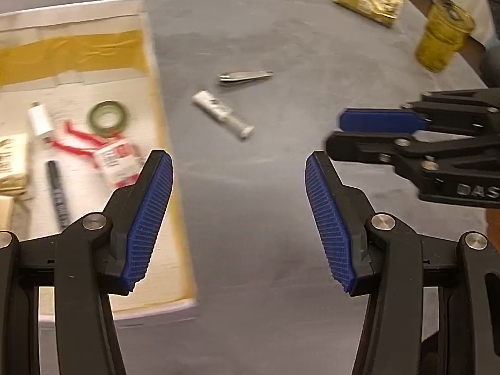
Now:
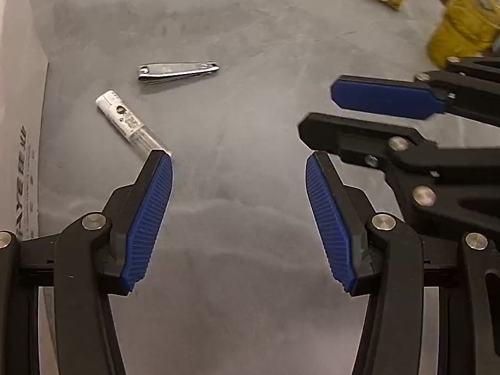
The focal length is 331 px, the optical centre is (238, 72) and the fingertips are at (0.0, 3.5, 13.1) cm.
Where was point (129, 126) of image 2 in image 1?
[222, 111]
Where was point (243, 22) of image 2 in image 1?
[281, 43]
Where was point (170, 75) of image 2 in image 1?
[241, 79]
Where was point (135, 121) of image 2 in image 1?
[226, 108]
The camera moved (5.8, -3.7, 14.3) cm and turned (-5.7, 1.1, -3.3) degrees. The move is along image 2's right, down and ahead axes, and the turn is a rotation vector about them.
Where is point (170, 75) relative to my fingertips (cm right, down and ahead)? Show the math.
In image 1: (241, 79)
Lens distortion: small
Without the rotation = (241, 79) rotated by (5.7, -1.1, 3.3) degrees = (235, 46)
Disparity in x = 235 − 170 = 65 px
Pixels from centre = 235 − 238 = -3 px
Depth = (focal length × move right − pixels from centre × move ahead) ÷ disparity = (331 × 5.8 − (-3) × 14.3) ÷ 65 = (1919.8 − (-42.9)) ÷ 65 = 1962.7 ÷ 65 = 30.2 cm
Right of the camera = (x − centre x) × depth ÷ focal length = (170 − 238) × 30.2 ÷ 331 = -6.2 cm
Down from the camera = (y − centre y) × depth ÷ focal length = (75 − 72) × 30.2 ÷ 331 = 0.3 cm
From the fingertips = (right, down, depth) − fingertips = (-6.2, 0.3, 30.2) − (0.0, 3.5, 13.1) = (-6.2, -3.2, 17.1) cm
Between the fingers? no
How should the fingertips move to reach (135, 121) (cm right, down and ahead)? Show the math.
In image 1: (226, 108)
Lens distortion: small
Without the rotation = (226, 108) rotated by (5.7, -1.1, 3.3) degrees = (219, 74)
Disparity in x = 219 − 135 = 84 px
Pixels from centre = 219 − 238 = -19 px
Depth = (focal length × move right − pixels from centre × move ahead) ÷ disparity = (331 × 5.8 − (-19) × 14.3) ÷ 84 = (1919.8 − (-271.7)) ÷ 84 = 2191.5 ÷ 84 = 26.1 cm
Right of the camera ≈ -8.4 cm
Down from the camera ≈ 4.1 cm
From the fingertips = (right, down, depth) − fingertips = (-8.4, 4.1, 26.1) − (0.0, 3.5, 13.1) = (-8.4, 0.6, 13.0) cm
Between the fingers? no
